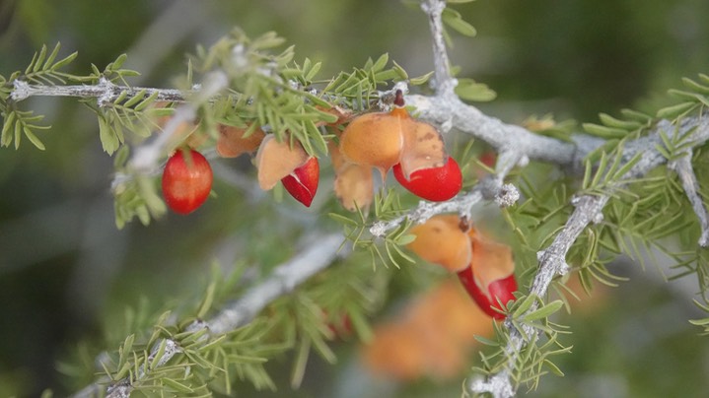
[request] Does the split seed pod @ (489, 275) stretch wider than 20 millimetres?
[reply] No.
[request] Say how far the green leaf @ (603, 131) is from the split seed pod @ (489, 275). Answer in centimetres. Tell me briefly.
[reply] distance from the green leaf @ (603, 131) to the split seed pod @ (489, 275) is roughly 2.9 centimetres
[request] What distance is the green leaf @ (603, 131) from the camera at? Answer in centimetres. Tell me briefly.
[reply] The camera sees the green leaf @ (603, 131) at a depth of 16.4 centimetres.
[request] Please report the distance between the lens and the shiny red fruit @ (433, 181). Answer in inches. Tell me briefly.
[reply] The shiny red fruit @ (433, 181) appears at a camera distance of 5.7 inches.
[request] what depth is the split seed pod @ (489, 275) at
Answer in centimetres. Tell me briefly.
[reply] The split seed pod @ (489, 275) is at a depth of 15.8 centimetres.
